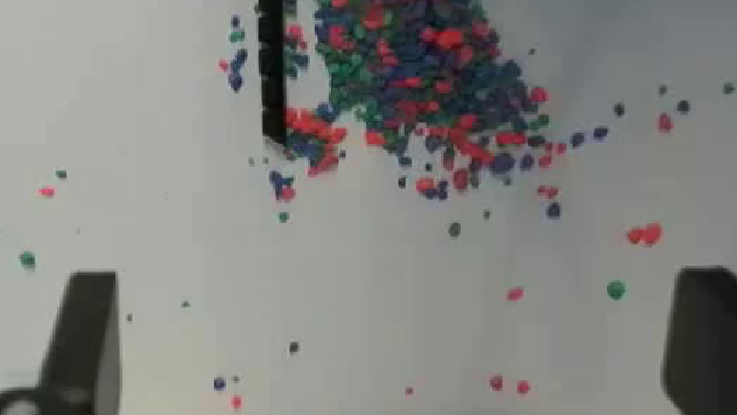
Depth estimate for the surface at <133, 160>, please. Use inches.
17.8 inches
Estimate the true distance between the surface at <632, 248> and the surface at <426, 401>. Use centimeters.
12.6 centimeters
